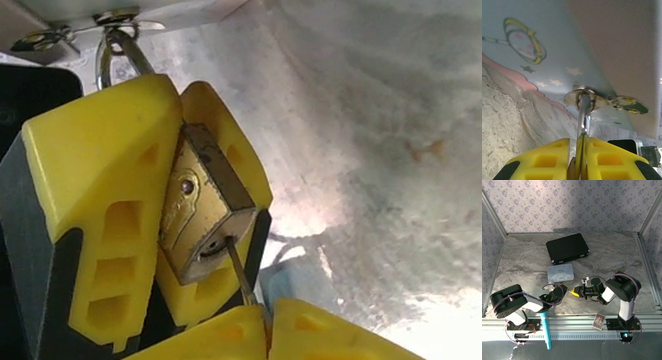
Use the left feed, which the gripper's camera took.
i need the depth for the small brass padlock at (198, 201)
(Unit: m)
0.099 meters.
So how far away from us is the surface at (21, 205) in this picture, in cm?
10.7 centimeters.
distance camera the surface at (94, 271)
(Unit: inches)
3.9 inches.
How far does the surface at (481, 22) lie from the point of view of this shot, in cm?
6.2 centimeters.
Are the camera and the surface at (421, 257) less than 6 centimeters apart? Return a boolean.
False
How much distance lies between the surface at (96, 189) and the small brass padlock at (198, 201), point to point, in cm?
1.9 centimeters.
